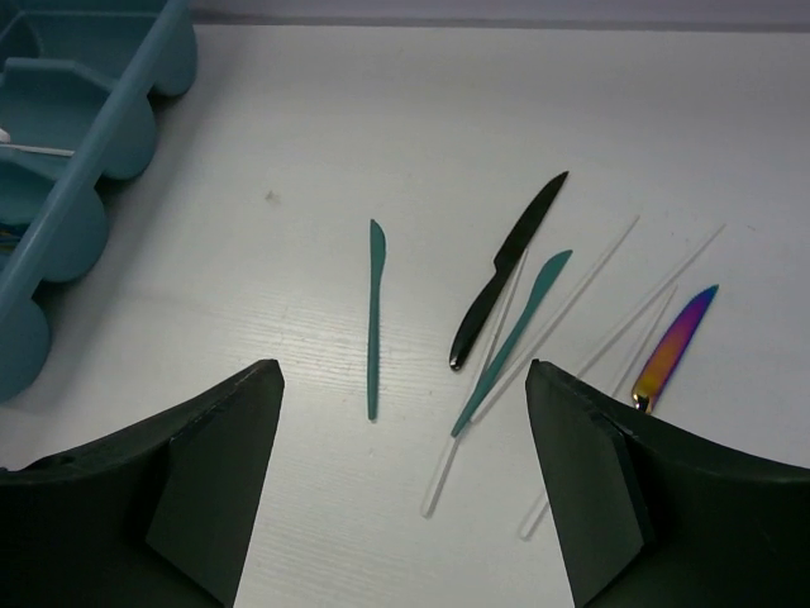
> If the image's left-right axis were kept as is, which side of the iridescent purple knife located at (675, 345) would the teal knife located at (373, 317) be on: left or right?
Left.
> Would sliding the black knife located at (506, 269) a little leftward in the image bring it nearer to the teal knife located at (373, 317)?
Yes.
> Which side of the black knife located at (506, 269) is the inner side, facing the iridescent purple knife located at (675, 345), in the image, right or left?
Right.
